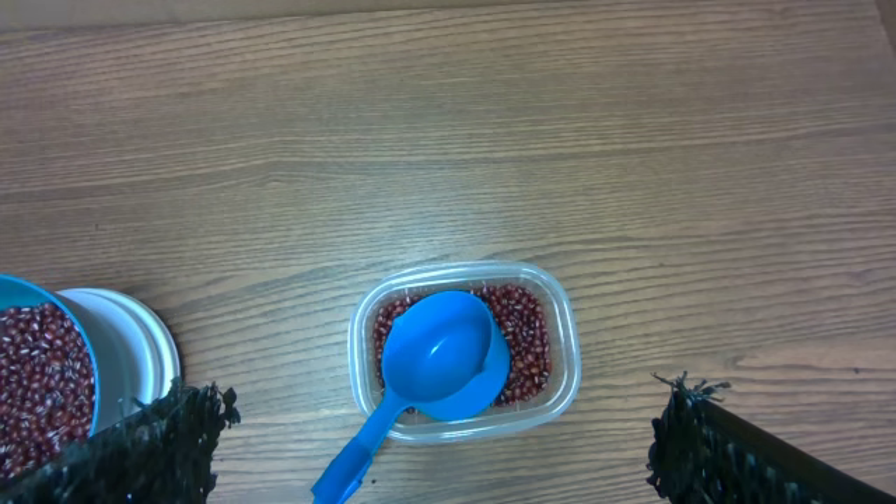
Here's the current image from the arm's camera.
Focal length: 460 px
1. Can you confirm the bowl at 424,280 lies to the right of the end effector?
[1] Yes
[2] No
2
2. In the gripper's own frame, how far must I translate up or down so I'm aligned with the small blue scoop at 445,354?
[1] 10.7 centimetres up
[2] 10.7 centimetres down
2
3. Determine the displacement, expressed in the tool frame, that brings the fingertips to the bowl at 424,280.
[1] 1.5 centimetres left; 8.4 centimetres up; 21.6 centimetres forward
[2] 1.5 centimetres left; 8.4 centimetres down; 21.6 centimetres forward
2
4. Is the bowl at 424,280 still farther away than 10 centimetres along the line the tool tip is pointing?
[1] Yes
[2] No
1
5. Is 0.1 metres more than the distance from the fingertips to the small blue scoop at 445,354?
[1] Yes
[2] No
2
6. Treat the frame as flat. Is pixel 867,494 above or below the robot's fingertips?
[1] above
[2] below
2
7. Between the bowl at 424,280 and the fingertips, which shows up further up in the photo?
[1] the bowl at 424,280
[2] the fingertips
1
